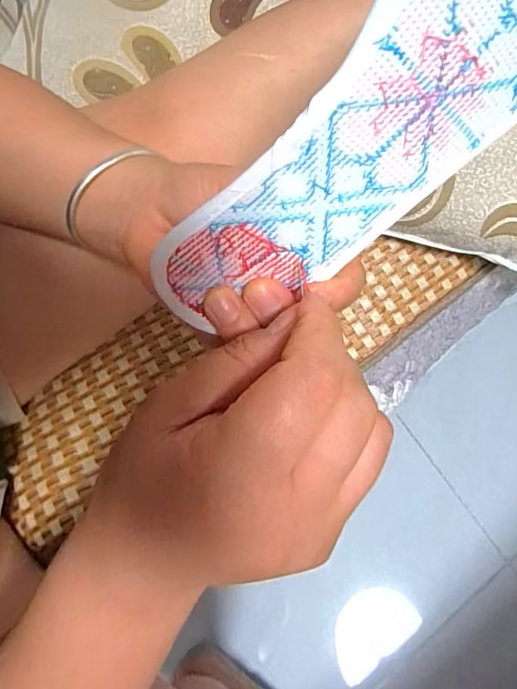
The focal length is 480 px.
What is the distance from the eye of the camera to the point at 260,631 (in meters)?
0.816

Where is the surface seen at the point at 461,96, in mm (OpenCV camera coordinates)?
(69, -85, 143)

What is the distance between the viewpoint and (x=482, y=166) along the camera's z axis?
348mm

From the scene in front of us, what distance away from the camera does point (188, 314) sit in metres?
0.209

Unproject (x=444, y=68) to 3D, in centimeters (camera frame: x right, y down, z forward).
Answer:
(5.9, -8.9, 13.3)

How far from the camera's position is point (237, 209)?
0.165 m

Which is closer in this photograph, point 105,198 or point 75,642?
point 75,642

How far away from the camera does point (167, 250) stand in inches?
7.15

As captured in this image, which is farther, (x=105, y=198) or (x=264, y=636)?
(x=264, y=636)

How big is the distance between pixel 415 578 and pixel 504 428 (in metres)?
0.265

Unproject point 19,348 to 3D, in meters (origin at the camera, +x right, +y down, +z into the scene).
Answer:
(-0.181, -0.005, 0.382)

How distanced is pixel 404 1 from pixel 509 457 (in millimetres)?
828

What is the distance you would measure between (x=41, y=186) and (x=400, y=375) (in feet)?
1.349

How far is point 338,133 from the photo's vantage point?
0.144m

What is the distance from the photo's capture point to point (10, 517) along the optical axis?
0.430 meters

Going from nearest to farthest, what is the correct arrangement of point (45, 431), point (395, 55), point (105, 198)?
point (395, 55) → point (105, 198) → point (45, 431)

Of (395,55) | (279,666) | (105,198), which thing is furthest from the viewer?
(279,666)

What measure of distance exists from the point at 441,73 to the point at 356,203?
0.053 meters

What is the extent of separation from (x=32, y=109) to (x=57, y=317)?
0.158m

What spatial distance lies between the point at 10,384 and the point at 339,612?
2.064 feet

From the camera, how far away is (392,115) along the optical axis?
142 millimetres

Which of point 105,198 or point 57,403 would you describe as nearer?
point 105,198

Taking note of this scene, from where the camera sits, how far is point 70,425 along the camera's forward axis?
1.411 feet
